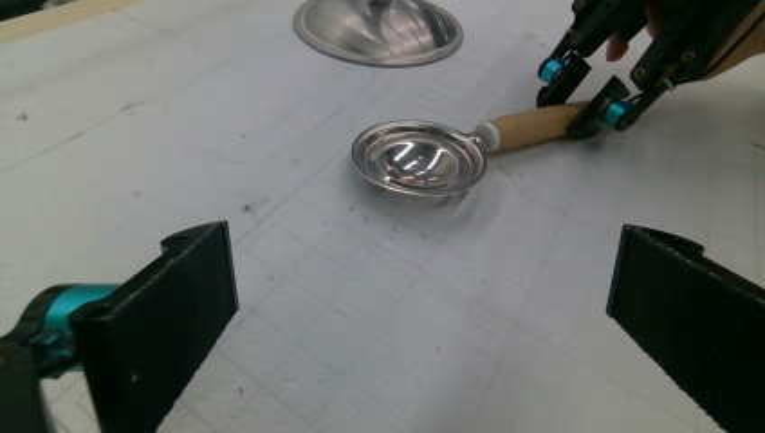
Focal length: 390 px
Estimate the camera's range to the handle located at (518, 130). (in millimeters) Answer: The depth is 238 mm.
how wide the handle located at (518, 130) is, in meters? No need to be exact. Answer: 0.02 m or so.
